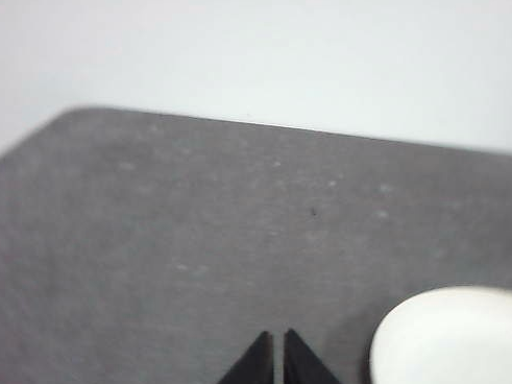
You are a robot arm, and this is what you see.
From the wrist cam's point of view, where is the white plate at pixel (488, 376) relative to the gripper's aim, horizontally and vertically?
right by 13.4 centimeters, down by 12.5 centimeters
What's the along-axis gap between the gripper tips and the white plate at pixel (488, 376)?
approx. 15.1 centimeters
